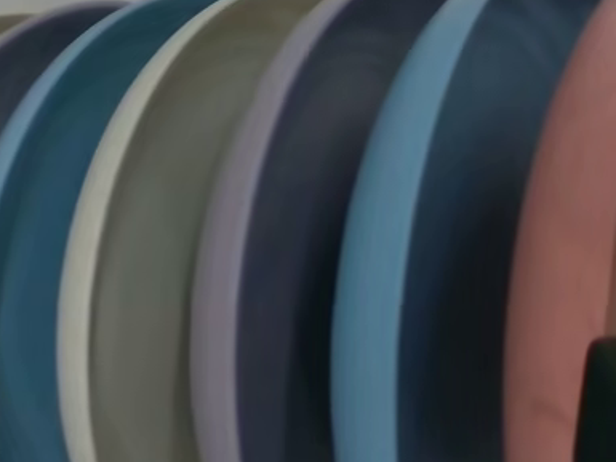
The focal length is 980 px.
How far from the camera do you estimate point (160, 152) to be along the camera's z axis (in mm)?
255

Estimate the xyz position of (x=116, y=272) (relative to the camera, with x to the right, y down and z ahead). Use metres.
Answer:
(-0.049, 0.010, 0.249)

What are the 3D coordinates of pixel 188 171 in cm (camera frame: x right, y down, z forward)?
(-3.3, -1.6, 26.6)

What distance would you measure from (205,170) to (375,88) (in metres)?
0.052

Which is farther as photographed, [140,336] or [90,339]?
[140,336]

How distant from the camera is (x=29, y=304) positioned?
0.265m

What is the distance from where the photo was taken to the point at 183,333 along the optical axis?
26.5 cm

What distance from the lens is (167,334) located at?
0.263 meters

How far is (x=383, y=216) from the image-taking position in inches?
7.47

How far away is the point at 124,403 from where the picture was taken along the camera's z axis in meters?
0.253

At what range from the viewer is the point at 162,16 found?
28.2cm

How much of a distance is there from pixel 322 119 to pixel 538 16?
0.072 metres

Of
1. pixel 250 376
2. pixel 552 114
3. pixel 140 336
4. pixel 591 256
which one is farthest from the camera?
pixel 140 336

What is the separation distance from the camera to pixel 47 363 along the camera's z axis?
0.268 meters

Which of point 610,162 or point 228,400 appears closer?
point 610,162

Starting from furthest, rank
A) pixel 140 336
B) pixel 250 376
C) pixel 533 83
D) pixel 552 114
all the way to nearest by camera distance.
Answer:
1. pixel 533 83
2. pixel 140 336
3. pixel 250 376
4. pixel 552 114

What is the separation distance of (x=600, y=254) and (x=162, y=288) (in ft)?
0.428

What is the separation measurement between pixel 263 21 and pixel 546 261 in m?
0.133

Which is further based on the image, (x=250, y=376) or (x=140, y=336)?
(x=140, y=336)

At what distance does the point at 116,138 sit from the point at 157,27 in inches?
2.45

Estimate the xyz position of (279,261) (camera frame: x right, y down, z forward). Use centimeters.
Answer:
(-0.7, 0.8, 24.3)

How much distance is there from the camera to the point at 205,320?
0.679 feet

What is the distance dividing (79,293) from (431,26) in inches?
3.99
